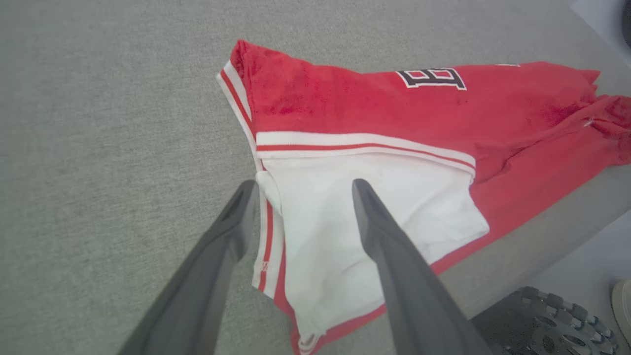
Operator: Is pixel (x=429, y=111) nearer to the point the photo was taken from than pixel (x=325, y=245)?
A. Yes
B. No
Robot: B
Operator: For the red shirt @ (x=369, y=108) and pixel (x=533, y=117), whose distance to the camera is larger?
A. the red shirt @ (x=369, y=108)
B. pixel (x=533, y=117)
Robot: B
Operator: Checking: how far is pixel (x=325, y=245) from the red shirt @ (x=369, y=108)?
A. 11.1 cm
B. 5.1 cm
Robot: A
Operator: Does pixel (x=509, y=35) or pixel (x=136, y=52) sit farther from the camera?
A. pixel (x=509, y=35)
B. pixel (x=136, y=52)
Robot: A
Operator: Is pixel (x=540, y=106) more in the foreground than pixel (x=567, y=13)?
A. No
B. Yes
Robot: B
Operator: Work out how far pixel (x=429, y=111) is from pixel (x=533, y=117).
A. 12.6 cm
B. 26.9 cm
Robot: A
